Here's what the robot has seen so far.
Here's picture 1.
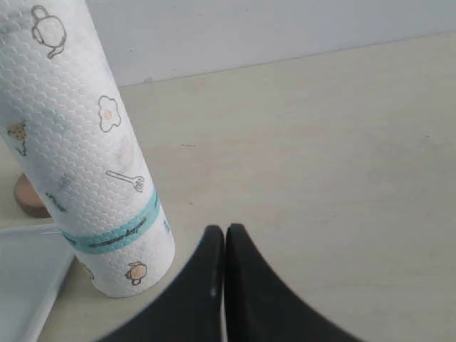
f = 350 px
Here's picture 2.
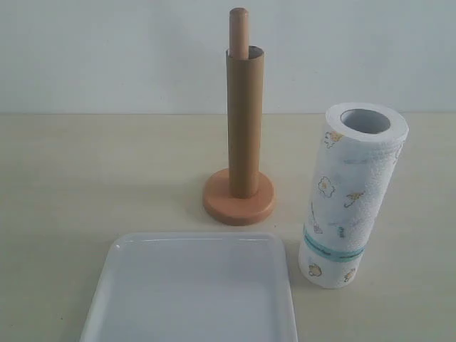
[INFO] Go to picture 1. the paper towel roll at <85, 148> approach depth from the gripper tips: 0.118 m
